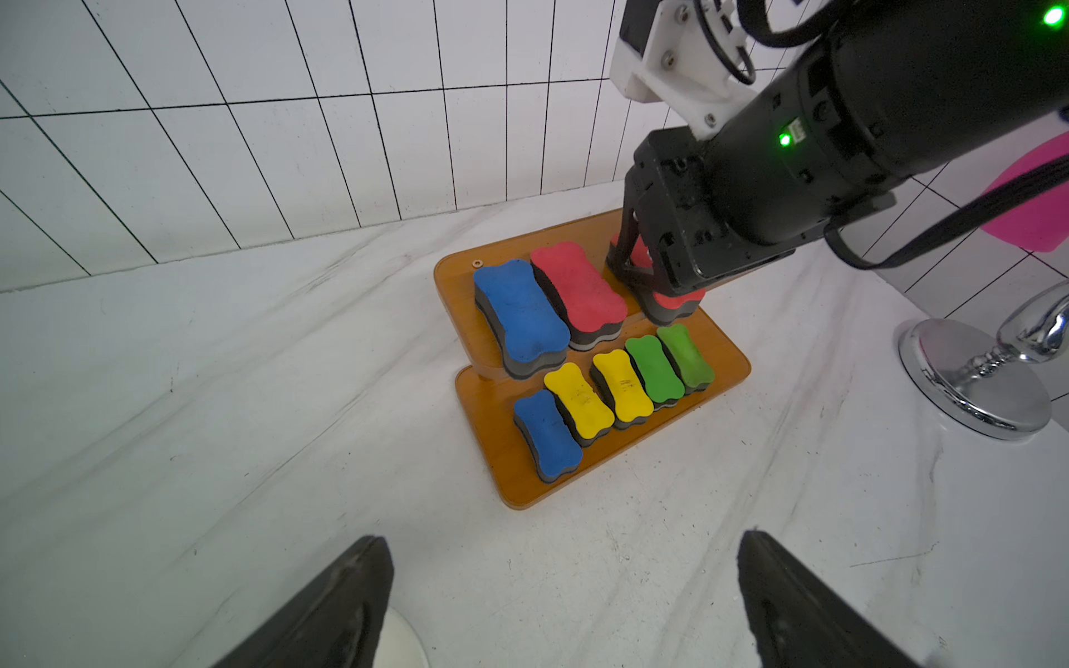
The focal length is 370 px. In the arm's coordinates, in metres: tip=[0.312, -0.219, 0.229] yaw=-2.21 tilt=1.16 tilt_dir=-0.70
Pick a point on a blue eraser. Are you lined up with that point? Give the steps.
Blue eraser: pixel (532, 332)
Spot straight below the gripper: (510, 620)
Offset right in the image ~ -0.004 m
Offset up in the image ~ 0.106 m
Image right, in the arm's axes = (cos(yaw), sin(yaw)) = (cos(-2.21), sin(-2.21)) = (-0.597, -0.803)
Image up, in the arm's axes = (-sin(yaw), cos(yaw)) = (0.803, -0.597)
Move = offset right * image right + offset up * image up = -0.004 * (-0.597, -0.803) + 0.106 * (0.803, -0.597) = (0.088, -0.060) m
Target = tip + move = (0.312, -0.219) + (0.088, -0.060) = (0.400, -0.279) m
Distance to move = sqrt(0.088**2 + (-0.060)**2) = 0.107 m
Lined up (within 0.02 m)? 0.107 >= 0.02, so no
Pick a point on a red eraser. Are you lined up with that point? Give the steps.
Red eraser: pixel (584, 300)
Spot straight below the gripper: (510, 620)
Offset right in the image ~ 0.025 m
Offset up in the image ~ 0.132 m
Image right, in the arm's axes = (cos(yaw), sin(yaw)) = (cos(-2.21), sin(-2.21)) = (-0.597, -0.803)
Image up, in the arm's axes = (-sin(yaw), cos(yaw)) = (0.803, -0.597)
Move = offset right * image right + offset up * image up = 0.025 * (-0.597, -0.803) + 0.132 * (0.803, -0.597) = (0.091, -0.099) m
Target = tip + move = (0.312, -0.219) + (0.091, -0.099) = (0.403, -0.318) m
Distance to move = sqrt(0.091**2 + (-0.099)**2) = 0.134 m
Lined up (within 0.02 m)? 0.134 >= 0.02, so no
